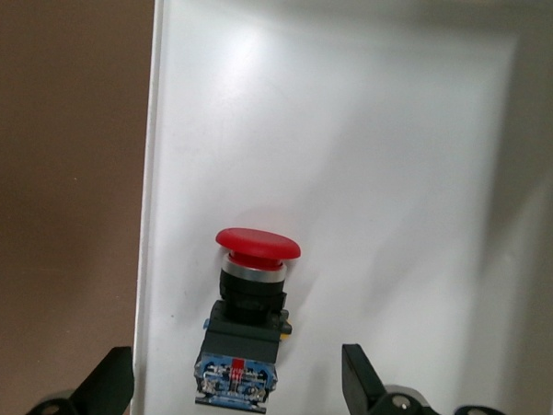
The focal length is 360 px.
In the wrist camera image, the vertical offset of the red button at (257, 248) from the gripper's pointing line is 5.0 centimeters up.
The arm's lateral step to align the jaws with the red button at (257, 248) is 0.9 centimeters to the right.
